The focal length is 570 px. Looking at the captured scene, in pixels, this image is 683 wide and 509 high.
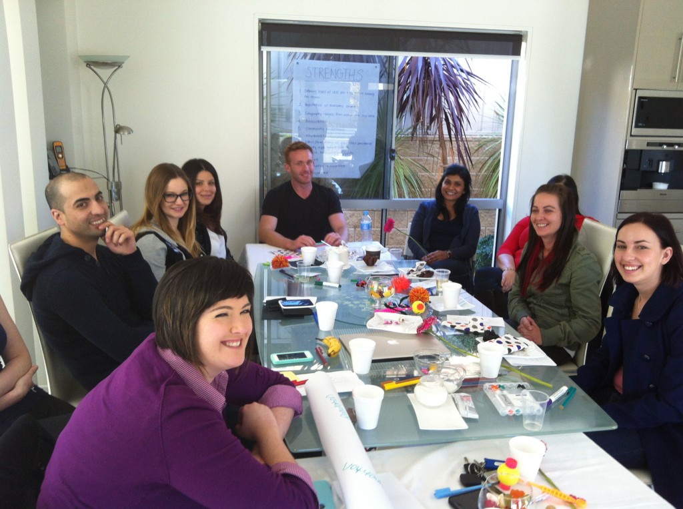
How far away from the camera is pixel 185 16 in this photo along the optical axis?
3.76 m

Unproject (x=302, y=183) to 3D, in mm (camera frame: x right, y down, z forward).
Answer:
(-258, -469, 3758)

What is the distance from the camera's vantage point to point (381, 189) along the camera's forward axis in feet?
14.4

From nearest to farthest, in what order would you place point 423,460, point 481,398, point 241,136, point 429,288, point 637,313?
point 423,460 < point 481,398 < point 637,313 < point 429,288 < point 241,136

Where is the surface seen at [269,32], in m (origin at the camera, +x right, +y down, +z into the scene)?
(-0.49, -1.52, 3.89)

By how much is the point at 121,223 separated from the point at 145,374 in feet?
6.13

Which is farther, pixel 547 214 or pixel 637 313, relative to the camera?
pixel 547 214

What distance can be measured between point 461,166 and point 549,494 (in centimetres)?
282

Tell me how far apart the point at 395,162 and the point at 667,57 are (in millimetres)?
1930

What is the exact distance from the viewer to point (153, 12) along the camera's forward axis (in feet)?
12.2

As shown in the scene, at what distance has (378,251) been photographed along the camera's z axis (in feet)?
9.23

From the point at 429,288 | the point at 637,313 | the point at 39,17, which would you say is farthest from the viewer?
the point at 39,17

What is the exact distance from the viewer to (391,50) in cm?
403

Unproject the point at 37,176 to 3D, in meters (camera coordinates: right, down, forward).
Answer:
(-1.48, -0.38, 2.78)

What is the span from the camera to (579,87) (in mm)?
4215

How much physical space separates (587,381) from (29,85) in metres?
2.71

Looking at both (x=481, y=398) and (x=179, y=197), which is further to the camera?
(x=179, y=197)

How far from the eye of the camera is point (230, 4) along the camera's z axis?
12.4 ft

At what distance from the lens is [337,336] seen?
1859 millimetres

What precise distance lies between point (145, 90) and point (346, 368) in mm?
2936

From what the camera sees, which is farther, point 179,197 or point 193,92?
point 193,92

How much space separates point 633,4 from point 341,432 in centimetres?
371

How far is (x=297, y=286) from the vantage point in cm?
246
